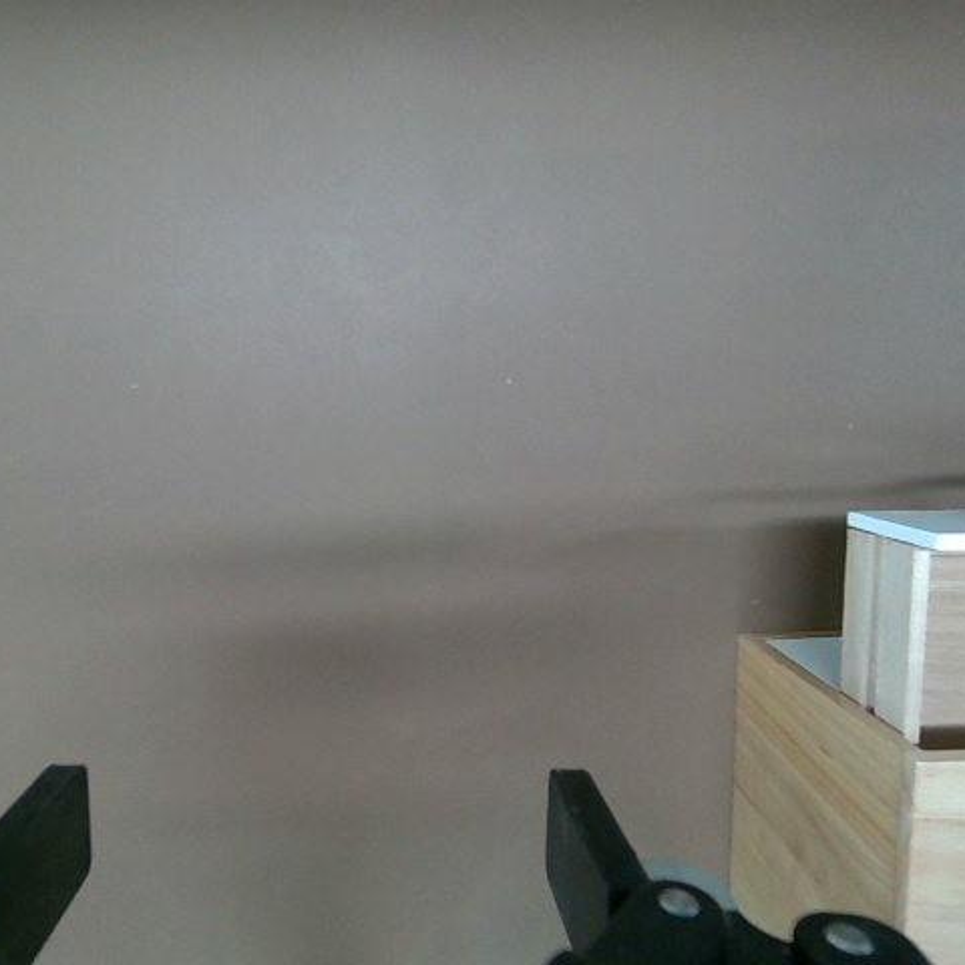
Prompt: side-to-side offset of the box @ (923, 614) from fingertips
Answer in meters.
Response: right 0.306

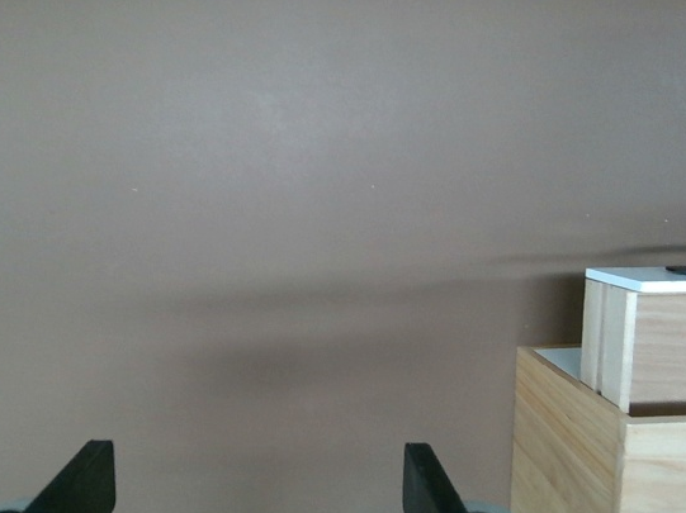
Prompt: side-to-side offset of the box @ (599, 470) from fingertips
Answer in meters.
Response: right 0.291

